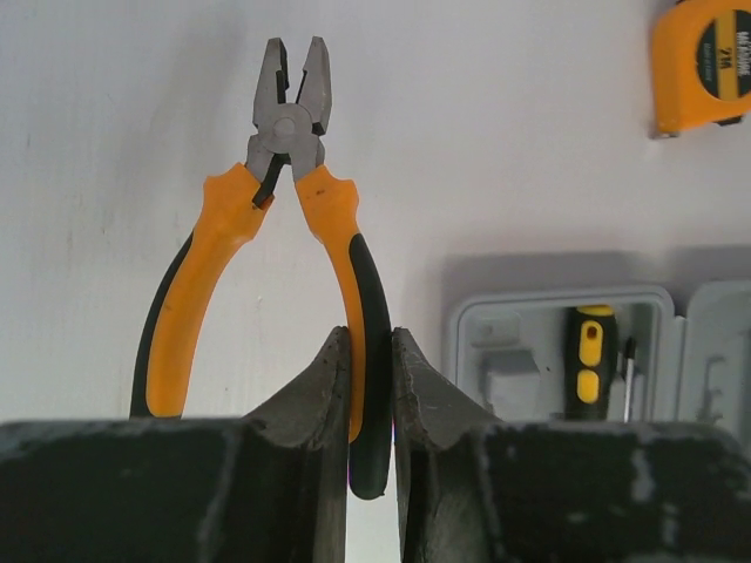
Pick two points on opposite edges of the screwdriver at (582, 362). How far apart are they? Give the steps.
True size ~ 2.5 cm
Edge pixels: (565, 362), (616, 362)
Size in pixels = 616 - 565 = 51 px
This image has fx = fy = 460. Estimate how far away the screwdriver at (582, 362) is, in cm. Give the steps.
Distance from the camera = focal length * true size / size in pixels = 460 * 2.5 / 51 = 22.5 cm
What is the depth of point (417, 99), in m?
0.223
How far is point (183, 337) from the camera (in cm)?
15.2
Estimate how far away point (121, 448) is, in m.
0.033
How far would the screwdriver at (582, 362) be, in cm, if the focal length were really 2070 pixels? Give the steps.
Distance from the camera = focal length * true size / size in pixels = 2070 * 2.5 / 51 = 101.5 cm
